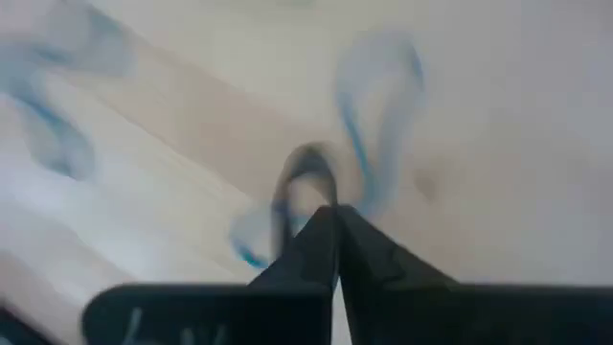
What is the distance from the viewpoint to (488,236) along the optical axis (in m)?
0.14

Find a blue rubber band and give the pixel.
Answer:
(369, 126)

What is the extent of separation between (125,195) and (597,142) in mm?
233

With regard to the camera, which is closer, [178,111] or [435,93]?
[435,93]

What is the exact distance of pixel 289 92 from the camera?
149 mm

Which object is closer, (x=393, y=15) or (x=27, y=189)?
(x=393, y=15)

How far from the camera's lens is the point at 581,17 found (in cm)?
11.6

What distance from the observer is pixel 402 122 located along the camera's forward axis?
139 millimetres

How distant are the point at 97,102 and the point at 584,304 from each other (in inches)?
8.48

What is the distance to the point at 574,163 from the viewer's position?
0.12m

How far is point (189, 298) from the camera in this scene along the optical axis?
0.111 ft

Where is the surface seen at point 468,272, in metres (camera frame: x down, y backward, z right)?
(0.047, -0.144, 0.076)

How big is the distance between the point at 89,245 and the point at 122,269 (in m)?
0.03

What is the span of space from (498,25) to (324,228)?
110 mm

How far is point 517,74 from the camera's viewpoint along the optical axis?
0.12 m

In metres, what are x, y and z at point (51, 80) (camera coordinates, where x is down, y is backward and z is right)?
(-0.054, -0.183, -0.151)

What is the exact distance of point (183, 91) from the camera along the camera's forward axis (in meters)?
0.16

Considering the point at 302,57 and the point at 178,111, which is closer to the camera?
the point at 302,57
